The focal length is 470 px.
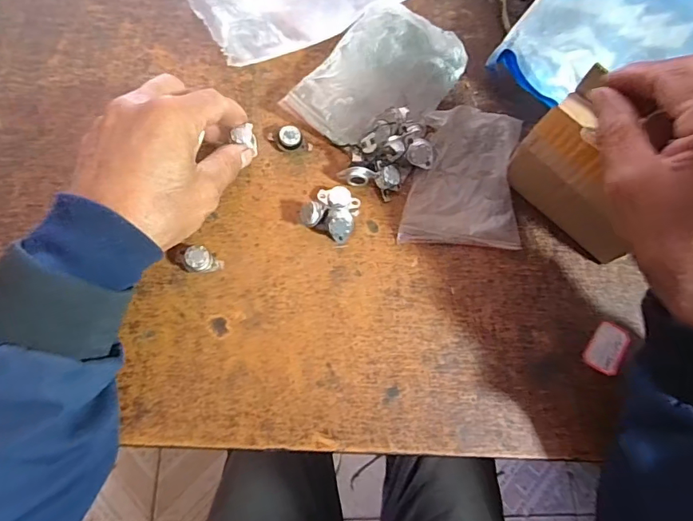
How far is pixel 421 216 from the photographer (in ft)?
1.13

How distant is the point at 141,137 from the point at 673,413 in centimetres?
32.7

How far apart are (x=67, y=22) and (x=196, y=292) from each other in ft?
0.85

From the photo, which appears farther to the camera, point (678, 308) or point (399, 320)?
point (399, 320)

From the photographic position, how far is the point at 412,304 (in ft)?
1.08

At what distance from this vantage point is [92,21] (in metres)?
0.39

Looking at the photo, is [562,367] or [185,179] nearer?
[185,179]

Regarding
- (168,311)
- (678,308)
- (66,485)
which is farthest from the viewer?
(168,311)

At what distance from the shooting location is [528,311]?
0.34 meters

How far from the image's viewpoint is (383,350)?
1.043 ft

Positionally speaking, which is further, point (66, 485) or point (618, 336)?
point (618, 336)

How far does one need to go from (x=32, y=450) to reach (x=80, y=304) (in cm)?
7.7

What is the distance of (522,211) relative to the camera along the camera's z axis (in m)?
0.36

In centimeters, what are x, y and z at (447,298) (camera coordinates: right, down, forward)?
(7.2, 2.7, 33.2)

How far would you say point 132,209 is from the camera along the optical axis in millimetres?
260

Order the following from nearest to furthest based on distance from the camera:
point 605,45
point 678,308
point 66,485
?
1. point 678,308
2. point 66,485
3. point 605,45

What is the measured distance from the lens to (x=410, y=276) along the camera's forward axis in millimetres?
336

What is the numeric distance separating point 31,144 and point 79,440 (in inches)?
8.92

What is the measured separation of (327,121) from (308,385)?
0.645ft

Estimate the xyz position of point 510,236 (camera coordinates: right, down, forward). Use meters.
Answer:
(0.122, -0.018, 0.348)

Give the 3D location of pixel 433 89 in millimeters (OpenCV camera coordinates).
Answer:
(68, -133, 365)

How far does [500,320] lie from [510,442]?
80mm

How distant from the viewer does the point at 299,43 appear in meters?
0.37
